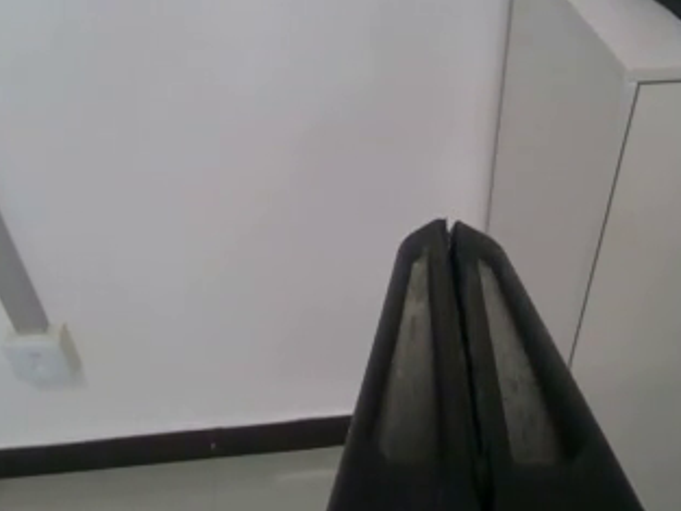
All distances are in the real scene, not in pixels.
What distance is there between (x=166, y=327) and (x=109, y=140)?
0.242m

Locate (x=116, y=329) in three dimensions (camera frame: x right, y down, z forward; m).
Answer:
(-0.254, 0.084, 0.825)

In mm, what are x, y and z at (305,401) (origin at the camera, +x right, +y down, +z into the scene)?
(-45, 190, 931)

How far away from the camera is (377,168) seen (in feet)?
2.360

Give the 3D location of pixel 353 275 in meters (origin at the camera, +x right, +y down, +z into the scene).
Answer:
(0.015, 0.022, 0.803)

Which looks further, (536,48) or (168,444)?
(168,444)

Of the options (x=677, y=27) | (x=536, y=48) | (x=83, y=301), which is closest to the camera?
(x=677, y=27)

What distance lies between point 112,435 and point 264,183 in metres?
0.440

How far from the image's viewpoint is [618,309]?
51.0 centimetres

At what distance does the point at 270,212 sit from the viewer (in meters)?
0.743

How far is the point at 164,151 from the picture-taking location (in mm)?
692

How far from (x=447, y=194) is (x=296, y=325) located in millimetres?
241

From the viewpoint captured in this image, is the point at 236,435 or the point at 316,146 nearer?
the point at 316,146

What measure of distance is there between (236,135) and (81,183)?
15.8 centimetres

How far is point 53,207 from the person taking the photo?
72.1cm

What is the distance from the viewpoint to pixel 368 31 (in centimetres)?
63.8

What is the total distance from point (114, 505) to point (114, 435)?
0.090 meters

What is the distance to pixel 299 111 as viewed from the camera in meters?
0.678

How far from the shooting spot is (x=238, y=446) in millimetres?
963

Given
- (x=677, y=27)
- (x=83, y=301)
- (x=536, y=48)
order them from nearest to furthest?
1. (x=677, y=27)
2. (x=536, y=48)
3. (x=83, y=301)

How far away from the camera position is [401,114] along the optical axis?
0.686 meters

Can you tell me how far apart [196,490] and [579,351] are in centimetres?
60.3
